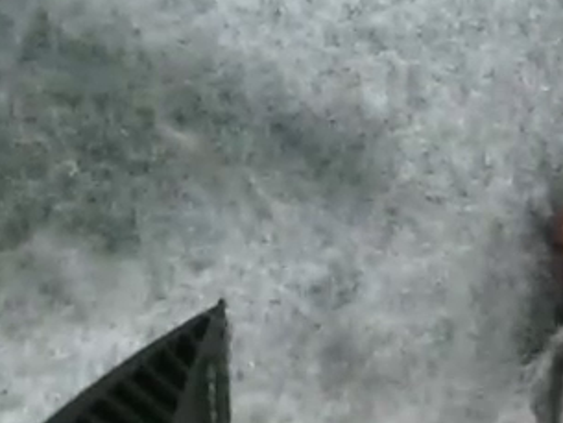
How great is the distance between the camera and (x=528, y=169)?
168 millimetres

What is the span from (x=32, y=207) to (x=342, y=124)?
0.189 ft

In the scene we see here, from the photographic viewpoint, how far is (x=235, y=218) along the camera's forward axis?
0.146 meters

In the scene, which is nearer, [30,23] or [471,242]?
[30,23]

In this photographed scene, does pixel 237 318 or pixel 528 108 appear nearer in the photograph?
pixel 237 318

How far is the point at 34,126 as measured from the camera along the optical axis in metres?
0.135

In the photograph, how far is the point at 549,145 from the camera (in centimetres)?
17.0

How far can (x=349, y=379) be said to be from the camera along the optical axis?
5.96 inches

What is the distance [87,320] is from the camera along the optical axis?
0.136 metres

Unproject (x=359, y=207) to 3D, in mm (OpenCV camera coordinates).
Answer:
(14, -1, 154)

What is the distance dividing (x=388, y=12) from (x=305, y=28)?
0.018m

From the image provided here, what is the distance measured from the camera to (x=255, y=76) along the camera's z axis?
14.9 cm

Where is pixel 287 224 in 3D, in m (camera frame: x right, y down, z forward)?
(0.001, 0.002, 0.149)

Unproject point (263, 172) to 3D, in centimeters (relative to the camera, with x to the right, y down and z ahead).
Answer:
(-0.3, -0.7, 14.8)

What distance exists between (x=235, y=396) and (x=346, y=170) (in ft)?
0.149

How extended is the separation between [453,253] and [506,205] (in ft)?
0.052

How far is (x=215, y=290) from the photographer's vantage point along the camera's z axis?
0.472ft

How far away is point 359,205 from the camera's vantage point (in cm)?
15.4

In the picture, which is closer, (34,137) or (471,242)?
(34,137)

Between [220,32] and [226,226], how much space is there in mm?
34

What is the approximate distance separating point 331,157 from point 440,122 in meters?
0.024
